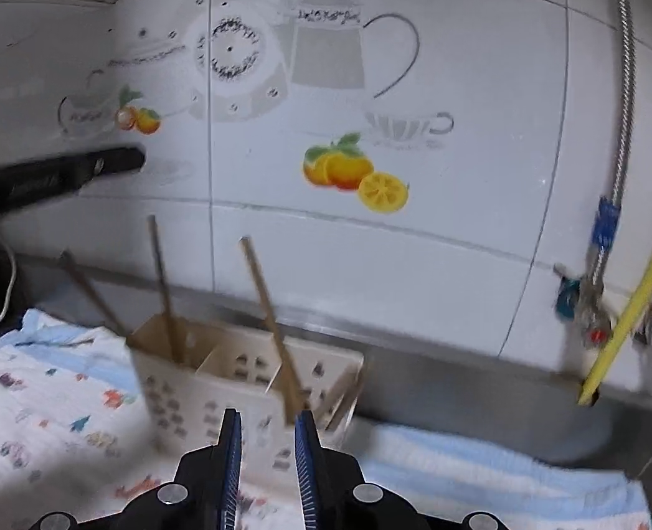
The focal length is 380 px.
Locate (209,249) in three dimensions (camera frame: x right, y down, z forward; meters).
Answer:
(-0.129, -0.019, 0.416)

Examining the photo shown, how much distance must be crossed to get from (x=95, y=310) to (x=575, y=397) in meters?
0.620

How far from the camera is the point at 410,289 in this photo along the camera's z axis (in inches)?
14.86

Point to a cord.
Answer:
[13, 274]

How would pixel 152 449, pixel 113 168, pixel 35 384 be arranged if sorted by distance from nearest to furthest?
pixel 113 168, pixel 152 449, pixel 35 384

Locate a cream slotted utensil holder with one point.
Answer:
(246, 382)

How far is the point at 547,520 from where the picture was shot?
0.295 m

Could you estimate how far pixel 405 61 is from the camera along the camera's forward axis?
296mm

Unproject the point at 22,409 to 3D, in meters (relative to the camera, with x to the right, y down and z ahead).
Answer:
(-0.377, 0.170, 0.342)

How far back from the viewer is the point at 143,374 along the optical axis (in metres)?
0.291

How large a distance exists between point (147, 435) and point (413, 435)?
300 millimetres

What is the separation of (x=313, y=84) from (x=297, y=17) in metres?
0.069

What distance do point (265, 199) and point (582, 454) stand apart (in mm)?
486

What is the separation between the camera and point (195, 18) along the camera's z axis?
0.314 metres

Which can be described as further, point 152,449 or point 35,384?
point 35,384

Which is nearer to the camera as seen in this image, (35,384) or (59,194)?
(59,194)

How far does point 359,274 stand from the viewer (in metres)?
0.385

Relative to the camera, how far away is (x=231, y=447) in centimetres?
9.0

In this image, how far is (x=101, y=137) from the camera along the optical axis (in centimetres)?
38.8
